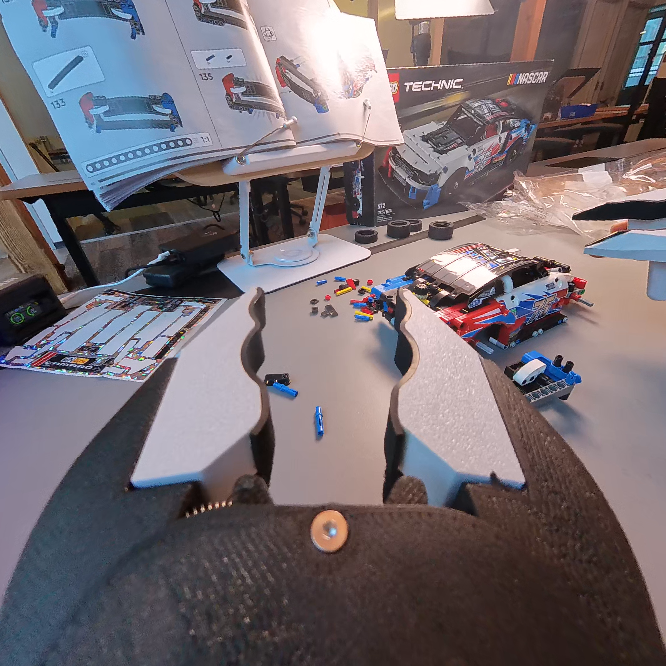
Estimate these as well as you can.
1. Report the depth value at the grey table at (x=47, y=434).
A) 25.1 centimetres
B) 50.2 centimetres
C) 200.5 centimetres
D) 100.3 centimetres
A
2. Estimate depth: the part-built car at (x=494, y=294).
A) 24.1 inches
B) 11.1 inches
B
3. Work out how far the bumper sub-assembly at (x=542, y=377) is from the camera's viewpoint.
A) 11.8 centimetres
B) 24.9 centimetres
B
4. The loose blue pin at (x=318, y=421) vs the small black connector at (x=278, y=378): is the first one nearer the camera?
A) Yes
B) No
A
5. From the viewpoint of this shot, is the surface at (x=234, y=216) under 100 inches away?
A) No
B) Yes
A
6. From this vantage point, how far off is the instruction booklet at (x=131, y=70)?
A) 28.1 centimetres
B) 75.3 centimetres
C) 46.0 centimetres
A
